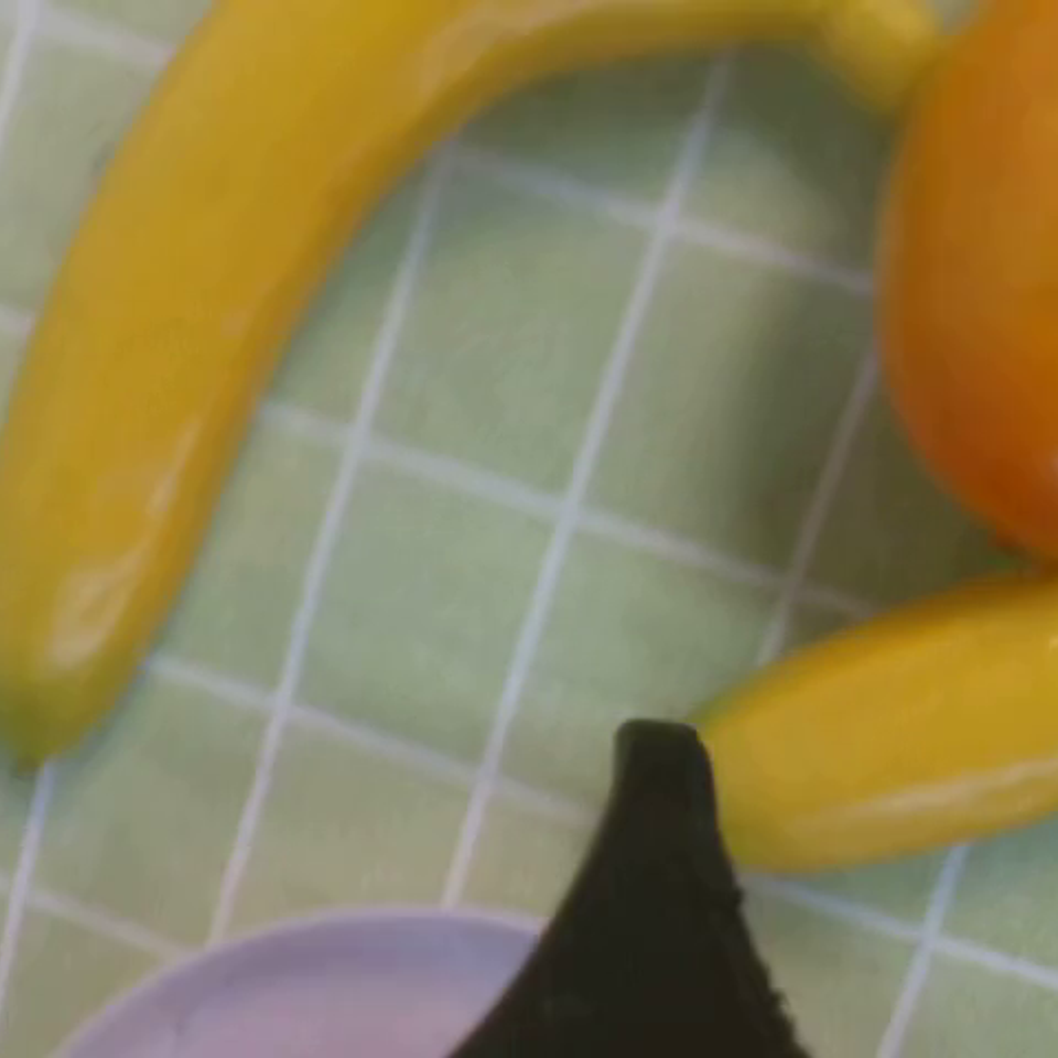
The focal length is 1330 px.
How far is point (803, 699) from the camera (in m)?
0.196
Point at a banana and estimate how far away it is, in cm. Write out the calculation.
Position in the image: (1001, 704)
Edges: (959, 588), (1034, 819)
Apparent size = sqrt((1034 - 959)**2 + (819 - 588)**2) = 243 px
True size ~ 3.4 cm
Distance = focal length * true size / apparent size = 1330 * 3.4 / 243 = 18.6 cm
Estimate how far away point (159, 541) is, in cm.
21.3
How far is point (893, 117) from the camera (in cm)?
20.1
